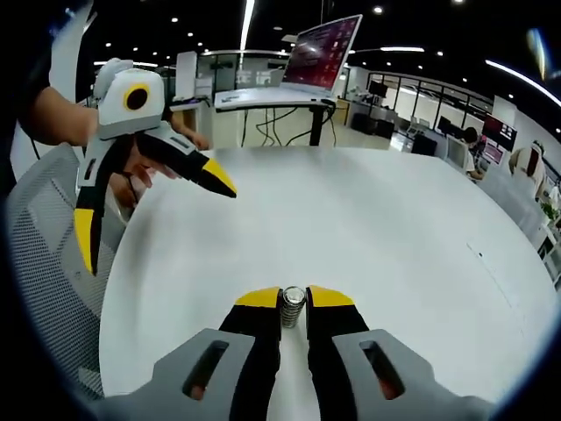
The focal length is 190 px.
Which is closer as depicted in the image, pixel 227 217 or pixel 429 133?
pixel 227 217

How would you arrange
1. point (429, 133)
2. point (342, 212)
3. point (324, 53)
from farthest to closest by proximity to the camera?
point (429, 133) → point (324, 53) → point (342, 212)

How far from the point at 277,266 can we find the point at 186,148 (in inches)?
6.39

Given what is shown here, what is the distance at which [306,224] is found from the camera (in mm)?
251

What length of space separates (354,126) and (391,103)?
6.634 ft

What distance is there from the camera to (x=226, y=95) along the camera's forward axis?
0.39 meters

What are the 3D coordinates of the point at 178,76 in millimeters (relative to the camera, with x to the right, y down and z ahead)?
(-3068, -3636, 3573)

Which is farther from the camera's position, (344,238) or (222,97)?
(222,97)

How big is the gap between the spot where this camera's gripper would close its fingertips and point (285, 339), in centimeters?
5.1

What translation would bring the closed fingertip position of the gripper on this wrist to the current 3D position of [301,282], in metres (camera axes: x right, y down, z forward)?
(0.010, 0.015, 0.052)

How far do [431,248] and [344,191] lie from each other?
0.19 metres

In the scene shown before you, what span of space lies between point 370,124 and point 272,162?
4.86m

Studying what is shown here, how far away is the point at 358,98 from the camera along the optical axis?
14.578 ft

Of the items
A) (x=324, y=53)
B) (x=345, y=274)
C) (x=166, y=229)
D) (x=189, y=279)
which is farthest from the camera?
(x=324, y=53)

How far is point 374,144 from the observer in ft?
12.09

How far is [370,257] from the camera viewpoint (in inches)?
8.25

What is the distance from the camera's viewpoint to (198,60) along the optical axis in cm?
373.7

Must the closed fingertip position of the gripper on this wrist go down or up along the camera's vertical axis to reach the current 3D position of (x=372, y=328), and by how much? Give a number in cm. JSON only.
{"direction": "down", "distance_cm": 5.4}

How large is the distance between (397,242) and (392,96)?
647.8 cm

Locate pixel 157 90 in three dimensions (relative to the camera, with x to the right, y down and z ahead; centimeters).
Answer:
(-12.7, -11.2, 12.0)

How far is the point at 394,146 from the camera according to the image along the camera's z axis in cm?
391.6

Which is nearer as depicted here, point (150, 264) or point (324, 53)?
point (150, 264)

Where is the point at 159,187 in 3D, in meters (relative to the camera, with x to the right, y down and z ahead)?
(-0.245, -0.037, 0.294)

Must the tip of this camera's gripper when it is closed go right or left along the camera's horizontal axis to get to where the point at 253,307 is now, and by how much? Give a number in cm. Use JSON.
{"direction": "left", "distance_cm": 2.1}

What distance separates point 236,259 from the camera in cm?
19.3

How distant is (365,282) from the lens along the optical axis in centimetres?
17.9

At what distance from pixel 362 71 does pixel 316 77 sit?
20.672 ft
